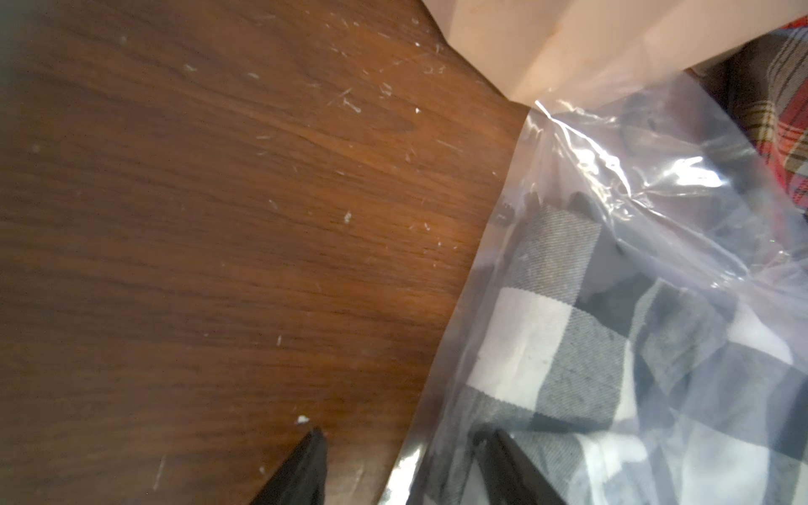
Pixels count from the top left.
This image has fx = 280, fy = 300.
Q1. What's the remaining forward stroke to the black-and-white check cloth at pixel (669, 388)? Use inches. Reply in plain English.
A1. Still 1.1 inches.

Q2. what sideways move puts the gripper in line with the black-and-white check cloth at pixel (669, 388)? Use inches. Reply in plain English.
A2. 4.7 inches right to line up with the black-and-white check cloth at pixel (669, 388).

